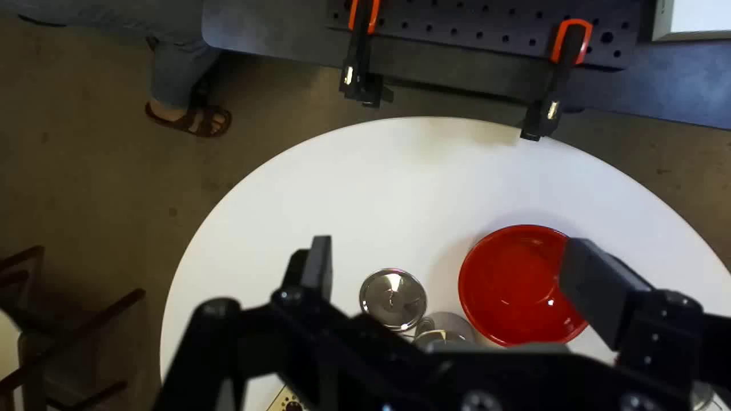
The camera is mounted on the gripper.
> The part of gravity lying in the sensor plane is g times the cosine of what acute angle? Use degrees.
71 deg
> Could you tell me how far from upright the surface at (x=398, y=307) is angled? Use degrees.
88 deg
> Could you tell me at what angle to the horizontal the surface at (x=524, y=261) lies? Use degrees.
3 deg
